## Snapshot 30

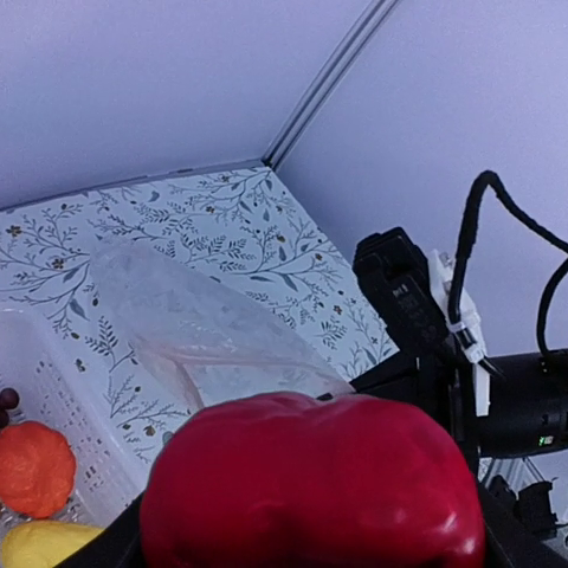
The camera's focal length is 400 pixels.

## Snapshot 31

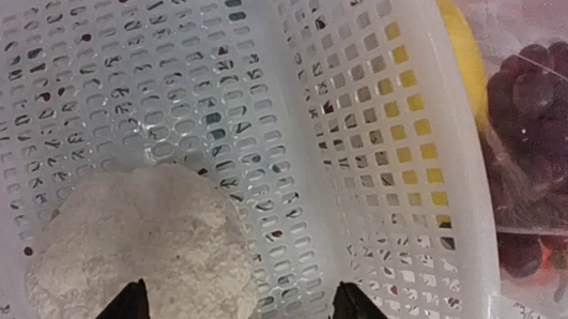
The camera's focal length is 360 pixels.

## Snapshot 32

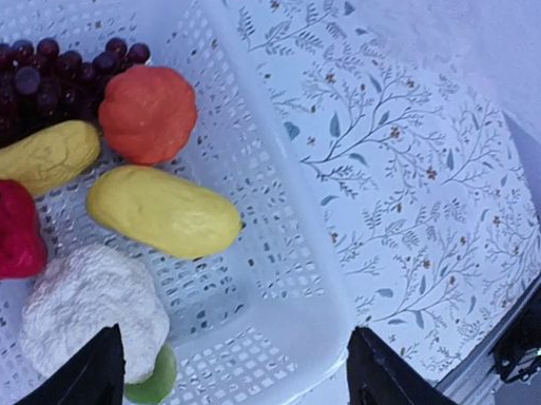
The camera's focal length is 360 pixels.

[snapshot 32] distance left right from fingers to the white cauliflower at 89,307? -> 92 mm to the left
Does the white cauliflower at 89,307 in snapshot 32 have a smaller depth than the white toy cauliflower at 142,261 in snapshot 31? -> nope
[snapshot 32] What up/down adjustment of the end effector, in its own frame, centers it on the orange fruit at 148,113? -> 13 mm up
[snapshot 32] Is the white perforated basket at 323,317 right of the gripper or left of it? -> right
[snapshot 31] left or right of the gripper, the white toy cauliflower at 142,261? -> left
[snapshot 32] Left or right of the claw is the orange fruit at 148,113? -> left
